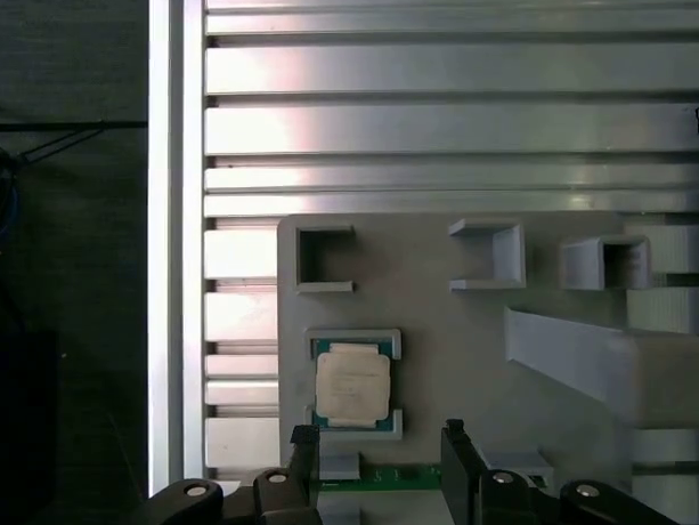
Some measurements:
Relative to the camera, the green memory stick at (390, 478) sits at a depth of 0.262m.
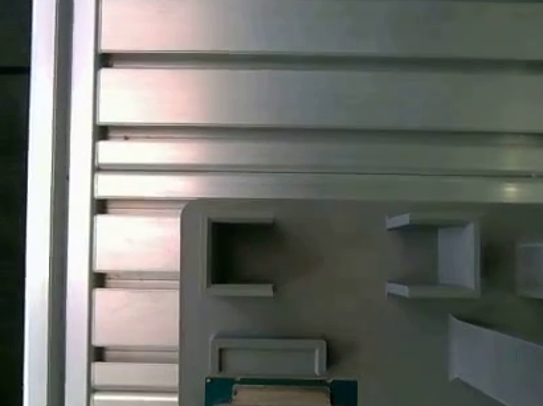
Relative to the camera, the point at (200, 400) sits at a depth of 0.266m.
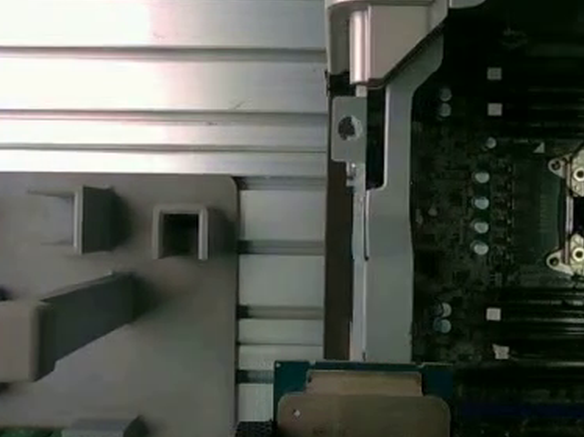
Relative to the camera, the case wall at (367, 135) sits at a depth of 0.228m.
